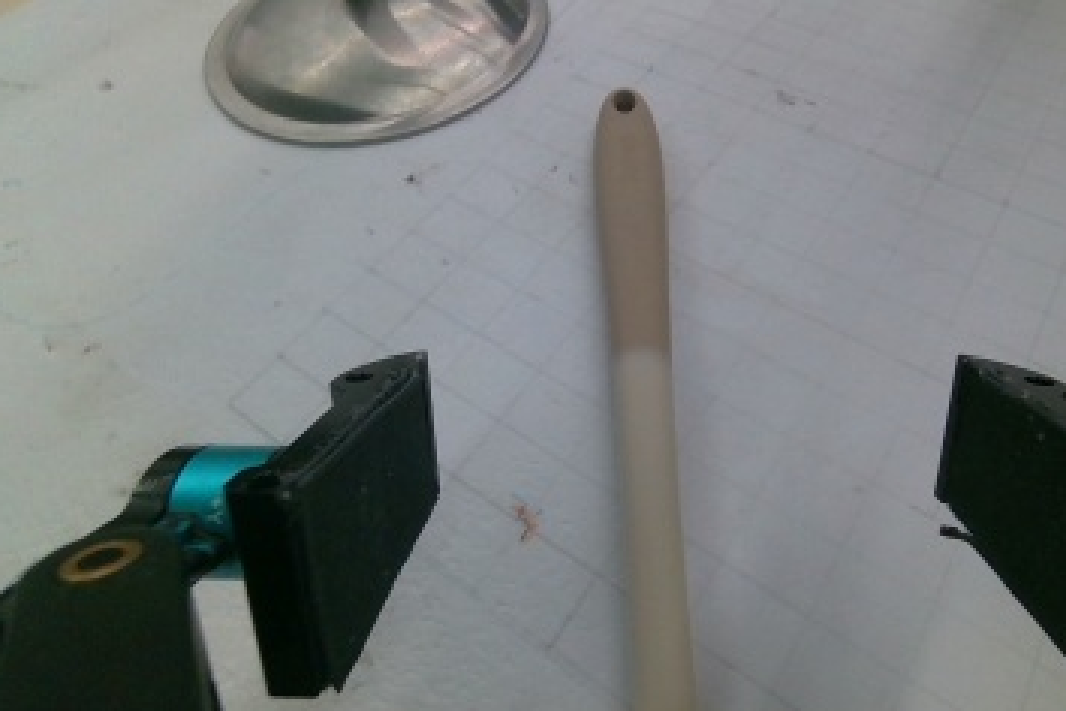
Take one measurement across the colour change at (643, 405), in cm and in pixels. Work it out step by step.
Physical span ~ 1.6 cm
Edges: (615, 408), (672, 403)
Apparent span = sqrt((672 - 615)**2 + (408 - 403)**2) = 57 px
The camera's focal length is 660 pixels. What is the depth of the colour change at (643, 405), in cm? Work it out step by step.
Distance from the camera = focal length * physical span / apparent span = 660 * 1.6 / 57 = 18.5 cm
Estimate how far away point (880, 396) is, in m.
0.19
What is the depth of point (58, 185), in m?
0.24
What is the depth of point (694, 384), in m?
0.19
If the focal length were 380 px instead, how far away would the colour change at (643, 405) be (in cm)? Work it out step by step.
Distance from the camera = focal length * physical span / apparent span = 380 * 1.6 / 57 = 10.7 cm
